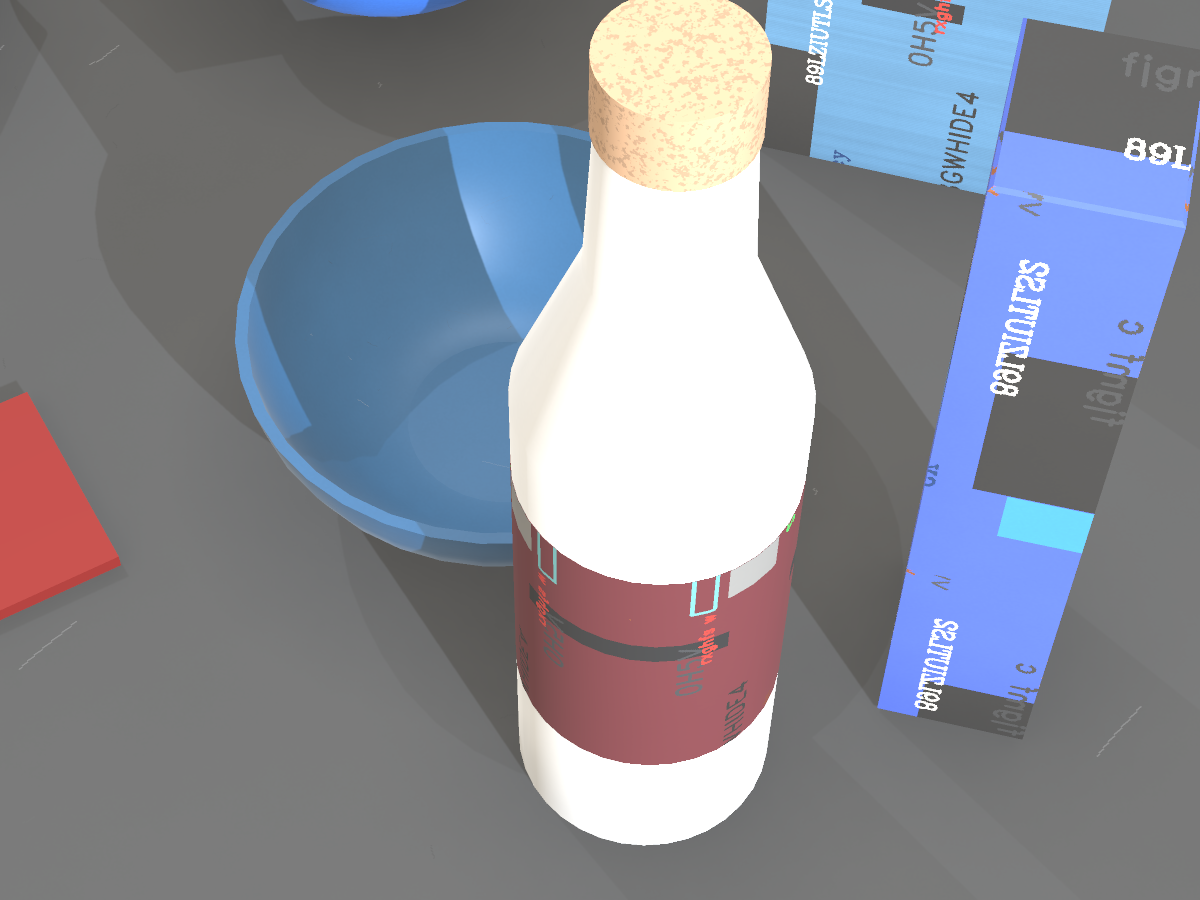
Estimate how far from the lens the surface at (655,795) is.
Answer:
Approx. 55.3 centimetres
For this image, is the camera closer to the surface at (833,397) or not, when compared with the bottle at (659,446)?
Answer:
No
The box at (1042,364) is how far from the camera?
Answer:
Approx. 47.5 centimetres
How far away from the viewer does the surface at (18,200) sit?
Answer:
Approx. 68.5 centimetres
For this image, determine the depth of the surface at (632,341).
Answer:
Approx. 43.9 centimetres
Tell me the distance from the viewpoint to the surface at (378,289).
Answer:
Approx. 64.8 centimetres
